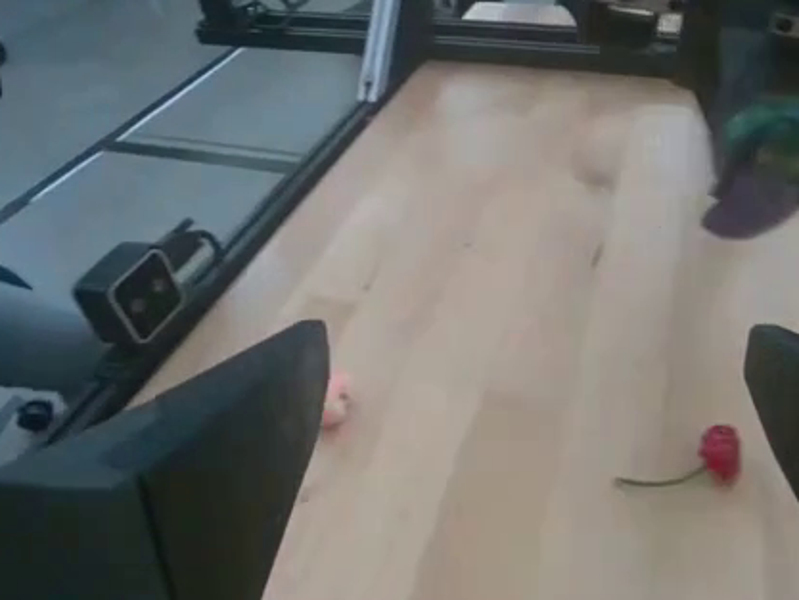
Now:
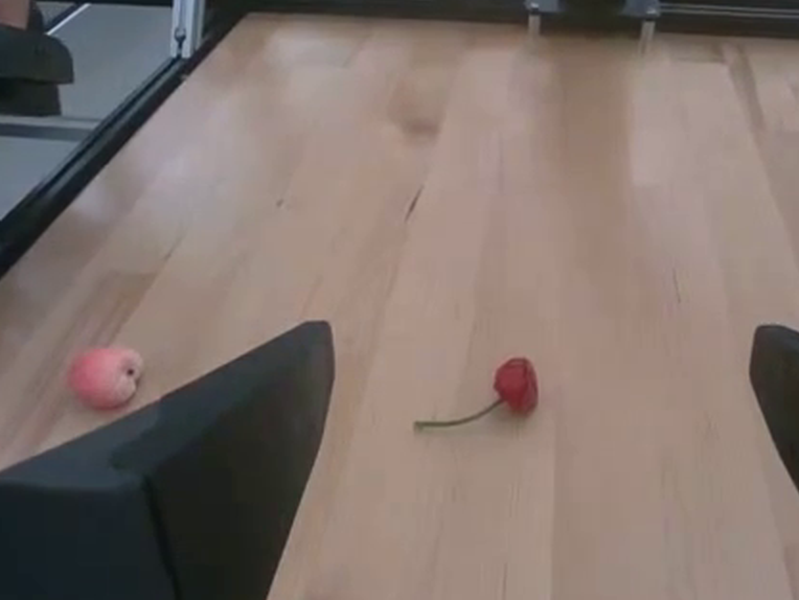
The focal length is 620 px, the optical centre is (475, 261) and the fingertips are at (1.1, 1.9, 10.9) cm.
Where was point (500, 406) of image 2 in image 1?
[705, 472]
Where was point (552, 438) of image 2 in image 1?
[760, 508]
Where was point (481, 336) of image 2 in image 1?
[678, 399]
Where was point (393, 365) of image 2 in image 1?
[589, 417]
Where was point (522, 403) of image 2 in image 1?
[728, 471]
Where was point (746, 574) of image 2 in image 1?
out of view
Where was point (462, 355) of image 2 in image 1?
[659, 416]
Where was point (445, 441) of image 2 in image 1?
[646, 501]
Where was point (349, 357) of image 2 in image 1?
[544, 404]
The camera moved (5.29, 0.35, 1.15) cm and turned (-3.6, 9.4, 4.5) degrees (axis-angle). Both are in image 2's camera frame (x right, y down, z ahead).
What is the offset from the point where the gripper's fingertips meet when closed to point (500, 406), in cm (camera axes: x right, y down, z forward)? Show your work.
Match in image 1: (705, 472)
Lens distortion: small
Without the rotation = (705, 472) rotated by (3.6, -9.4, -4.5) degrees = (605, 407)
Disparity in x = 605 - 500 = 105 px
Pixels from centre = 605 - 475 = 130 px
Depth = (focal length * move right - pixels from centre * move ahead) / disparity = (620 * 5.29 - 130 * 1.15) / 105 = (3279.8 - 149.5) / 105 = 3130.3 / 105 = 29.8 cm
Right of the camera = (x - centre x) * depth / focal length = (500 - 475) * 29.8 / 620 = 1.2 cm
Down from the camera = (y - centre y) * depth / focal length = (406 - 261) * 29.8 / 620 = 7.0 cm
Offset = (right, down, depth) - fingertips = (1.2, 7.0, 29.8) - (1.1, 1.9, 10.9) = (0.1, 5.1, 18.9) cm
Would closing now pinch that exact spot? no
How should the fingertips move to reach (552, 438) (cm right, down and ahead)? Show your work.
Match in image 1: (760, 508)
Lens distortion: small
Without the rotation = (760, 508) rotated by (3.6, -9.4, -4.5) degrees = (655, 433)
Disparity in x = 655 - 552 = 103 px
Pixels from centre = 655 - 475 = 180 px
Depth = (focal length * move right - pixels from centre * move ahead) / disparity = (620 * 5.29 - 180 * 1.15) / 103 = (3279.8 - 207) / 103 = 3072.8 / 103 = 29.8 cm
Right of the camera = (x - centre x) * depth / focal length = (552 - 475) * 29.8 / 620 = 3.7 cm
Down from the camera = (y - centre y) * depth / focal length = (438 - 261) * 29.8 / 620 = 8.5 cm
Offset = (right, down, depth) - fingertips = (3.7, 8.5, 29.8) - (1.1, 1.9, 10.9) = (2.6, 6.6, 18.9) cm
Would closing now pinch that exact spot? no
